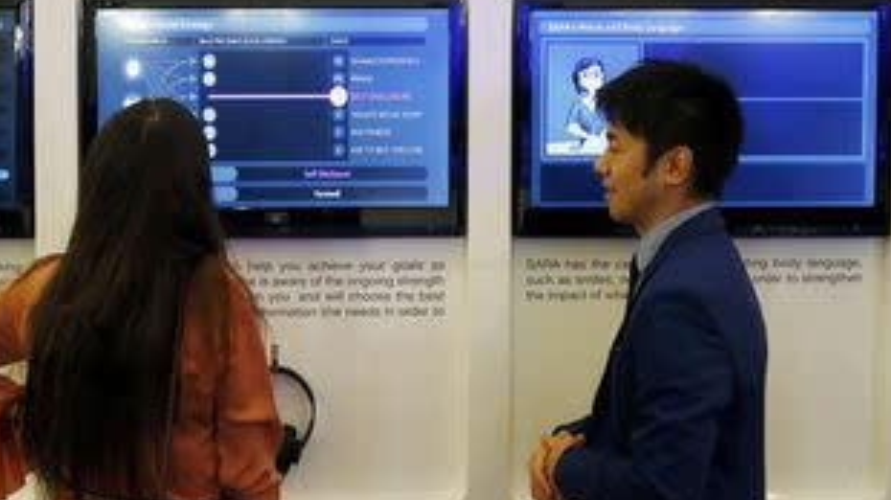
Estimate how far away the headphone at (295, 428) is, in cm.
262.5
